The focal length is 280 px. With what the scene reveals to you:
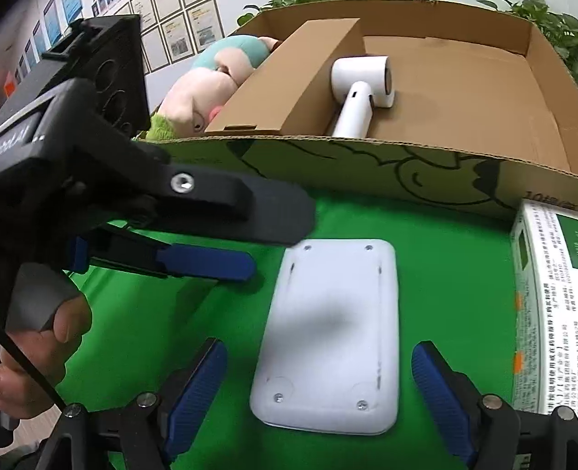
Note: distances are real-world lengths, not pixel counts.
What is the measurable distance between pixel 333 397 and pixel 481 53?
0.487 m

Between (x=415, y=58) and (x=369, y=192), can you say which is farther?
(x=415, y=58)

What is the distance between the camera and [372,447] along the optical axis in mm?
107

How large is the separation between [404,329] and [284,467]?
0.106 meters

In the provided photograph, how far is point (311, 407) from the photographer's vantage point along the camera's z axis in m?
0.118

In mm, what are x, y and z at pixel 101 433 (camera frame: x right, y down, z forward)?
(-64, 61, 60)

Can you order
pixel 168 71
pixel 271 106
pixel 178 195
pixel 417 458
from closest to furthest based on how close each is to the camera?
pixel 178 195, pixel 417 458, pixel 271 106, pixel 168 71

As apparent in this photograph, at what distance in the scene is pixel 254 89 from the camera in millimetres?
275

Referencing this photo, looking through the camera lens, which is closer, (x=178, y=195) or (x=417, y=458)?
(x=178, y=195)

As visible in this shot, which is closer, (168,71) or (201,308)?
(201,308)

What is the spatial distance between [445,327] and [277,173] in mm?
181

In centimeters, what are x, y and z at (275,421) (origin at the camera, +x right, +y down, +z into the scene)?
(-0.9, 9.3, 12.1)

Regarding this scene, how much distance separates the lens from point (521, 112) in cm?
22.9

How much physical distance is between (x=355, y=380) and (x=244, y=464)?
0.258ft

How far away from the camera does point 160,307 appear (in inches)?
8.22

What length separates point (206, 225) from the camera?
8.7 centimetres

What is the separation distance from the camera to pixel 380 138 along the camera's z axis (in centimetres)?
26.5

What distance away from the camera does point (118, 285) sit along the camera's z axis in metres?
0.240

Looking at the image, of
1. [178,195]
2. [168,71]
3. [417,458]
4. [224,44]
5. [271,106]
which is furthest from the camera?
[168,71]

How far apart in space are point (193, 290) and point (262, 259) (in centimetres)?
6.1

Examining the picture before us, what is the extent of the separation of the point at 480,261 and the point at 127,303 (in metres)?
0.290

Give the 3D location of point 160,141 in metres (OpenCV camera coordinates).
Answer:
(-0.136, -0.101, 0.266)

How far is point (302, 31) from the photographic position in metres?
0.331
